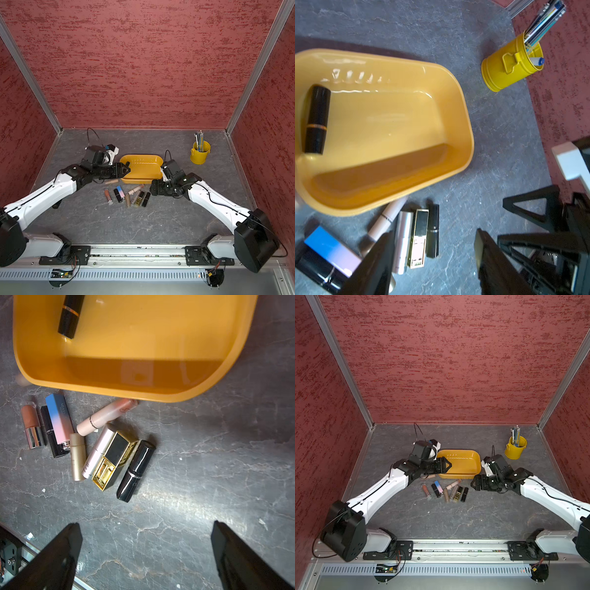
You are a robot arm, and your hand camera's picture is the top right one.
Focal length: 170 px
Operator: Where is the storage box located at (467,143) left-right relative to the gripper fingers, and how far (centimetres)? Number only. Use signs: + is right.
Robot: 5.8
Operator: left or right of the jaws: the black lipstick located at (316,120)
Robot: left
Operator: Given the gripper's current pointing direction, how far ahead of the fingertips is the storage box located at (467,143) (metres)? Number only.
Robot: 0.199
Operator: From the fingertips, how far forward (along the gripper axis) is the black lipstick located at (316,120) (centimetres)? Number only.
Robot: 12.6
